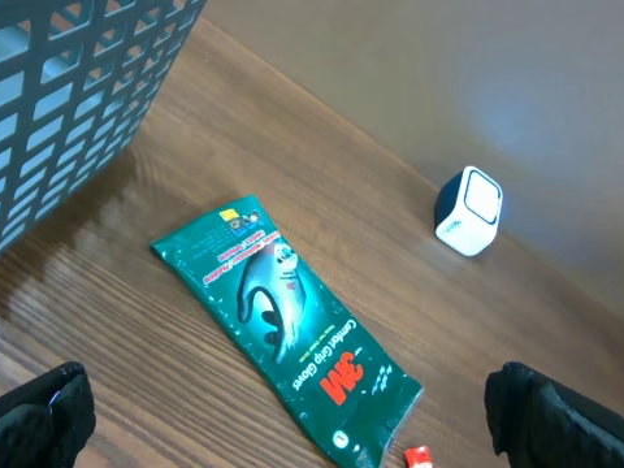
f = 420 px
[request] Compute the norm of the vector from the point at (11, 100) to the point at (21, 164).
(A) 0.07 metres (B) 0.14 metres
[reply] (A) 0.07 metres
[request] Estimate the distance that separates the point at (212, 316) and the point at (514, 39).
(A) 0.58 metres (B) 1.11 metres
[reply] (A) 0.58 metres
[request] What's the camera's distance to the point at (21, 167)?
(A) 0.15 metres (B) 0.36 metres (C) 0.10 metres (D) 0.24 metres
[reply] (D) 0.24 metres
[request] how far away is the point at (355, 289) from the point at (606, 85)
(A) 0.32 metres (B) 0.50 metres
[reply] (B) 0.50 metres
